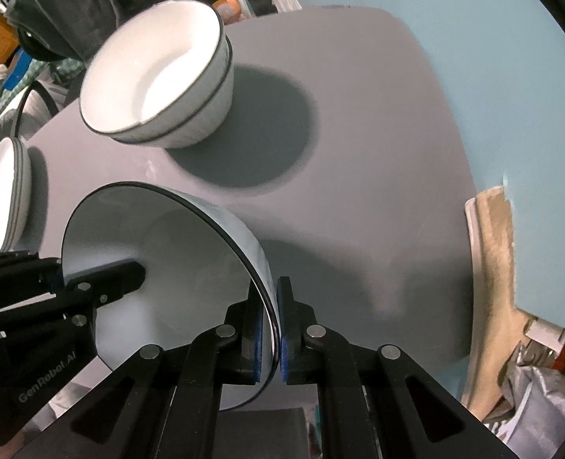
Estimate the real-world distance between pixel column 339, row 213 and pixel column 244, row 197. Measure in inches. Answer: 3.0
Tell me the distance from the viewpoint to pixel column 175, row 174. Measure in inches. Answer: 7.8
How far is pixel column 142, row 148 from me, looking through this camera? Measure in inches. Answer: 7.8
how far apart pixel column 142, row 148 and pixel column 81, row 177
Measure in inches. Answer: 3.8
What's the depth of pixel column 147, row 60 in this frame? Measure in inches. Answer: 5.4
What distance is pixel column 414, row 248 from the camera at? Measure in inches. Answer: 7.4
